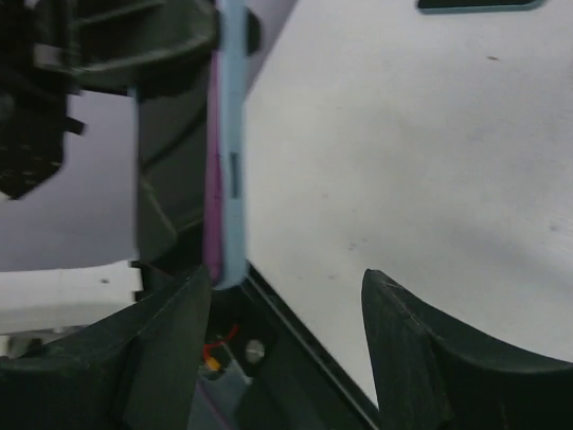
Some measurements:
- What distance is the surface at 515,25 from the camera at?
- 39.7 centimetres.
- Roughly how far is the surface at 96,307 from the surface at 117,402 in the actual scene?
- 41.6 centimetres.
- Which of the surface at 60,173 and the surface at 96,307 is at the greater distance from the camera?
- The surface at 60,173.
